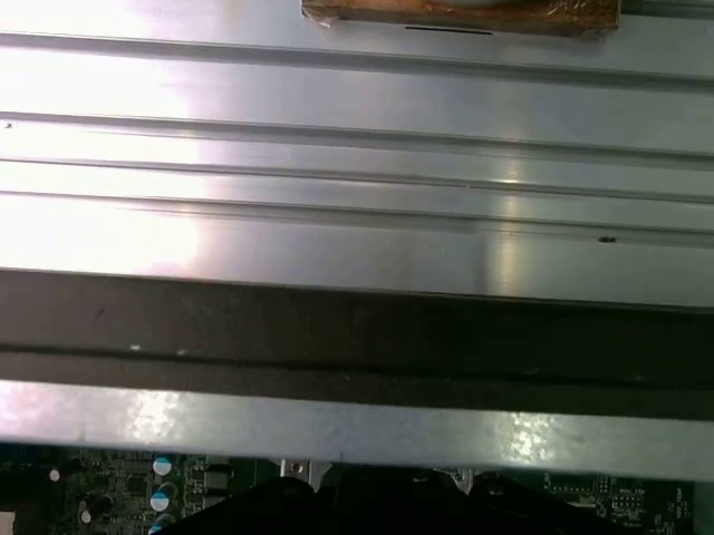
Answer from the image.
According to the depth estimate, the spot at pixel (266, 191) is 9 in from the camera.
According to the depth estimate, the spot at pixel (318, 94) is 9 in from the camera.
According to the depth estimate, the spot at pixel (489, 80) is 9 in from the camera.
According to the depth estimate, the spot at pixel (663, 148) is 9 in from the camera.
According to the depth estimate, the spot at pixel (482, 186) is 9 in from the camera.
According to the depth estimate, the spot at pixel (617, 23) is 9 in from the camera.
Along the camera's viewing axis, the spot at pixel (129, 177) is 9 in out.
